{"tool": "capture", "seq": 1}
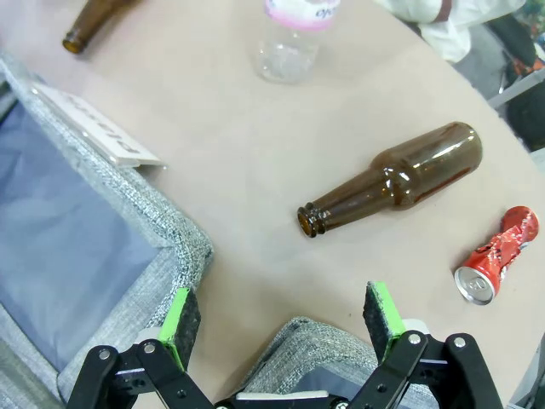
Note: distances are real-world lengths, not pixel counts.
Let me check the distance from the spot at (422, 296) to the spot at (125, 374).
roughly 27.6cm
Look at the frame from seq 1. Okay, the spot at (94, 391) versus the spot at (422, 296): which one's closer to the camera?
the spot at (94, 391)
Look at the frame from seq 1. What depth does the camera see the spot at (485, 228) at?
roughly 29.7cm
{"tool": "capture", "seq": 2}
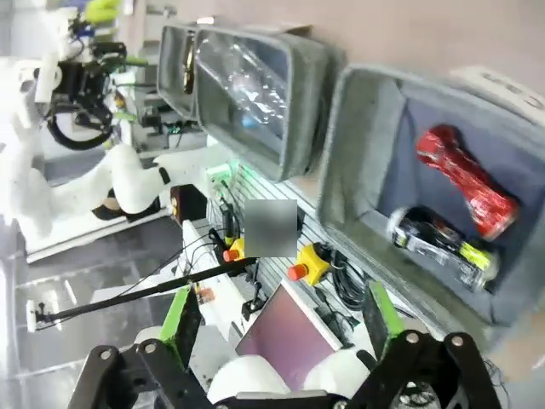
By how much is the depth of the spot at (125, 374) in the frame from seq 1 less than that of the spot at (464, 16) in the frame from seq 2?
16.3cm
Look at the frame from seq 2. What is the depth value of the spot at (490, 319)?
roughly 28.2cm
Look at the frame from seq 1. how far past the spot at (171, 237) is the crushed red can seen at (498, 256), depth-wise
roughly 10.0cm
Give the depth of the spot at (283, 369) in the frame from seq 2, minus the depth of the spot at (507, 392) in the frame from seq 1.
56.0cm
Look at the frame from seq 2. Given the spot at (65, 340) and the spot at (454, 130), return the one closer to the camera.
the spot at (454, 130)
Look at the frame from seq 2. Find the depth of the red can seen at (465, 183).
roughly 27.9cm
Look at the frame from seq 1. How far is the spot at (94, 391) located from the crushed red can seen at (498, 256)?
roughly 33.7cm
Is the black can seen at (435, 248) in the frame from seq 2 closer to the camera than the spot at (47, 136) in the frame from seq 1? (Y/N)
N
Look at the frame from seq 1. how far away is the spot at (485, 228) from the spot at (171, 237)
roughly 33.1cm
